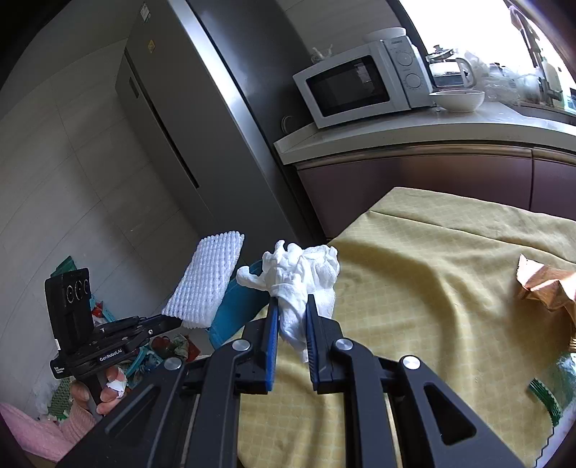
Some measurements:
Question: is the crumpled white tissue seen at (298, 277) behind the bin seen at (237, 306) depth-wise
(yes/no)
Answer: No.

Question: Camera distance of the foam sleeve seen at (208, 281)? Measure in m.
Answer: 0.214 m.

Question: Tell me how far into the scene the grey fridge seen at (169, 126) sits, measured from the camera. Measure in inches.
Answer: Estimated at 30.5 in.

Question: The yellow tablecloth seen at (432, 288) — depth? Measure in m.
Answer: The camera is 0.188 m from the yellow tablecloth seen at (432, 288).

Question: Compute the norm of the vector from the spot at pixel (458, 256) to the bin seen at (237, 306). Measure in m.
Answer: Estimated: 0.443 m.

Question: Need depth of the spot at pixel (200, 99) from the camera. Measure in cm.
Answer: Looks like 57.8 cm.

